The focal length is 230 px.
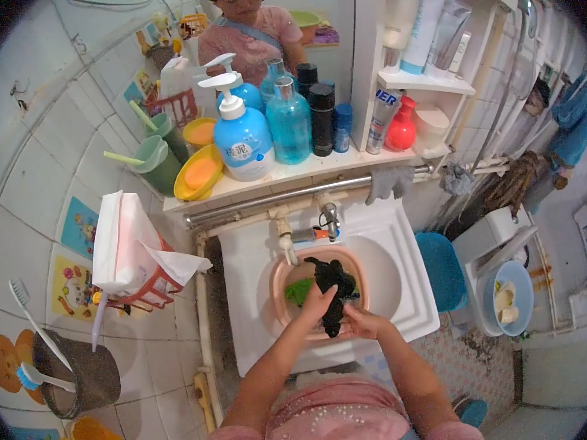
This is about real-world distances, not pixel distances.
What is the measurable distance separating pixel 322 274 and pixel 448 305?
112.5cm

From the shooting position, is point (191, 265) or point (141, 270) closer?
point (141, 270)

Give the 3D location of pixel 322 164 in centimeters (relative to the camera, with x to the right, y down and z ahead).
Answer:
(5.2, -10.0, 40.1)

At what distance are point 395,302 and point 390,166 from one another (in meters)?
0.400

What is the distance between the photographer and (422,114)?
35.3cm

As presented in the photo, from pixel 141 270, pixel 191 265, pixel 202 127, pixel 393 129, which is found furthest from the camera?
pixel 202 127

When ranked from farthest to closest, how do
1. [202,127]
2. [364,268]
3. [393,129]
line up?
[364,268] > [202,127] > [393,129]

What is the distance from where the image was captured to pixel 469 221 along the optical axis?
35.65 inches

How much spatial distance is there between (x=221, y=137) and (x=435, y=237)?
1.171 metres

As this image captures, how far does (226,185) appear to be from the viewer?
40.6cm

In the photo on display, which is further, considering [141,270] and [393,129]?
[393,129]

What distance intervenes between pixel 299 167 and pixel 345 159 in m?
0.089

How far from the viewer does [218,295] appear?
58.9 cm

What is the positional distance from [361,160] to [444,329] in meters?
1.352

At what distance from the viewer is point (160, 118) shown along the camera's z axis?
346 millimetres

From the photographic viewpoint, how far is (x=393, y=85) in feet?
0.809

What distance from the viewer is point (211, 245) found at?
0.622 meters

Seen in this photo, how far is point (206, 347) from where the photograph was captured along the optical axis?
455mm

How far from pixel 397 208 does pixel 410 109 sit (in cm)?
40.7

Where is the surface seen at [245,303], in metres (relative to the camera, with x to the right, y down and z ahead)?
(-0.137, 0.238, 0.608)

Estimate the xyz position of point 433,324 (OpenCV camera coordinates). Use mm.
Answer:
(419, 306, 529)

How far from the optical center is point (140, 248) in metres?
0.192
